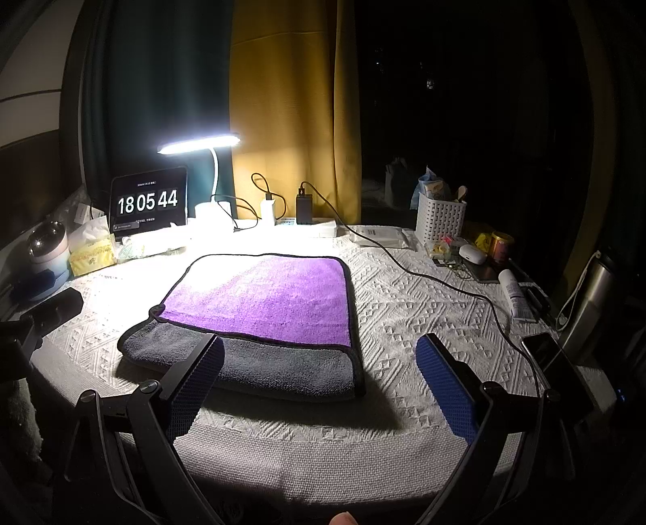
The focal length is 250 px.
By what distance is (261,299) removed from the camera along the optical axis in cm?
35.7

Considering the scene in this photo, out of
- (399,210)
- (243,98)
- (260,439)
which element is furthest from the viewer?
(399,210)

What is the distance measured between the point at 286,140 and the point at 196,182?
0.27 m

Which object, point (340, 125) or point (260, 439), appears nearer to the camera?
point (260, 439)

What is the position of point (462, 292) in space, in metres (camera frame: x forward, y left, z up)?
(0.381, -0.246, -0.049)

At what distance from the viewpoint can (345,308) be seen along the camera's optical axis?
1.134ft

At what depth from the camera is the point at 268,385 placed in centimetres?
21.3

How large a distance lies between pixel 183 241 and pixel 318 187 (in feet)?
1.13

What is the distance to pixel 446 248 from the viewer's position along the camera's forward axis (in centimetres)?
47.6

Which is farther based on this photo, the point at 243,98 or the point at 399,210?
the point at 399,210

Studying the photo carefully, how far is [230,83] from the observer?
0.46 metres

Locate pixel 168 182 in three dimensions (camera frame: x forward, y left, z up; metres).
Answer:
(0.555, 0.407, 0.220)

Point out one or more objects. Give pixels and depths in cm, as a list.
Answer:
- clock [148,202]: 53.9 cm
- lit desk lamp [200,145]: 38.0 cm

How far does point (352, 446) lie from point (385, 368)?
102mm

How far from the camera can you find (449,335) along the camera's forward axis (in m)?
0.29

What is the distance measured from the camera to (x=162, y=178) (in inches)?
21.60

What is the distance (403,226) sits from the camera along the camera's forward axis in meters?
0.65

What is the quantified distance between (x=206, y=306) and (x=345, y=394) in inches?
9.41
